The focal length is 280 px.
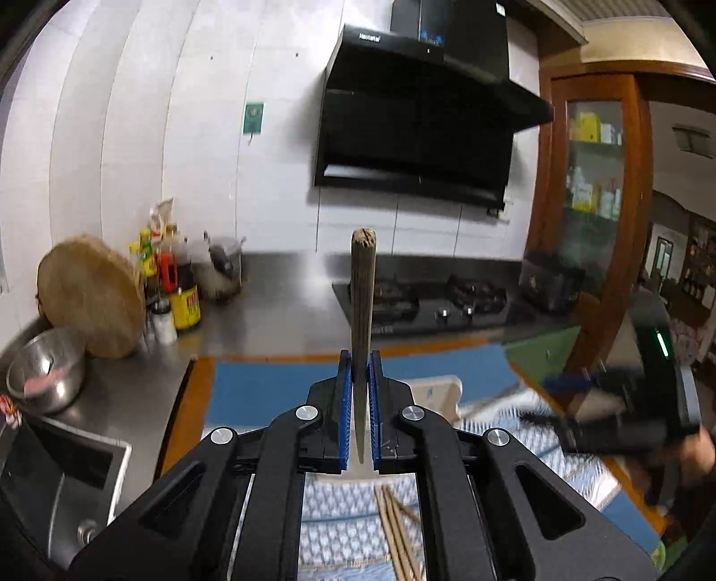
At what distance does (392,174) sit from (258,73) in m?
0.688

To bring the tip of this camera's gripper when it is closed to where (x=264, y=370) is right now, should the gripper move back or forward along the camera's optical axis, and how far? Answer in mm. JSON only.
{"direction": "forward", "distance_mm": 387}

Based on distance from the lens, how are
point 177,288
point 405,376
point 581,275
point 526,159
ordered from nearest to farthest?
1. point 405,376
2. point 177,288
3. point 581,275
4. point 526,159

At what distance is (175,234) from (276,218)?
456mm

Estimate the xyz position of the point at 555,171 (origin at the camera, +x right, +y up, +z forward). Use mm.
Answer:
(1061, 643, 1137)

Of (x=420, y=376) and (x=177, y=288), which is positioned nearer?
(x=420, y=376)

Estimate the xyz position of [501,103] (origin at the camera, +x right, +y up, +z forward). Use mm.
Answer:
(545, 724, 790)

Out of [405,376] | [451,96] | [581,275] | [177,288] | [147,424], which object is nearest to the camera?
[147,424]

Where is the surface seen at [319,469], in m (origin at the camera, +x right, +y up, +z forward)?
(-0.011, -0.049, 0.063)

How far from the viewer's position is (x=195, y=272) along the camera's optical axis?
77.6 centimetres

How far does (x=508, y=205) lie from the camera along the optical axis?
126.5 cm

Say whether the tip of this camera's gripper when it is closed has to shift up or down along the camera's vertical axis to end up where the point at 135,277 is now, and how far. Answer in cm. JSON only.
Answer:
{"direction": "up", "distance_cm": 5.9}

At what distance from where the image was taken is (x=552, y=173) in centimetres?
115.2

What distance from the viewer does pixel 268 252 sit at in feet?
3.410

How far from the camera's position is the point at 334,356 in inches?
25.21

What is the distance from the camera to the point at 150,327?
0.572 m

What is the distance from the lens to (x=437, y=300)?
3.442 feet

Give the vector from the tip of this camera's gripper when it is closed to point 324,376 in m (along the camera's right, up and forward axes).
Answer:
(-0.073, -0.141, 0.400)

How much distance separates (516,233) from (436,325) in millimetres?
901

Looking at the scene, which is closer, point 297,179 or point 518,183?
point 297,179

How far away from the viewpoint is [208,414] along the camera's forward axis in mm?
396

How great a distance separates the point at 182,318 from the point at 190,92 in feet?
2.851

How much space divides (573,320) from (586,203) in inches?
24.12

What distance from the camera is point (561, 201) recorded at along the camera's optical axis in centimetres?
115.3

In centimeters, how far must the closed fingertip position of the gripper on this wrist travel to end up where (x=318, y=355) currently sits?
53.1

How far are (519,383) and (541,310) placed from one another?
0.667 metres

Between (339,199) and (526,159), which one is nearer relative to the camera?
(339,199)
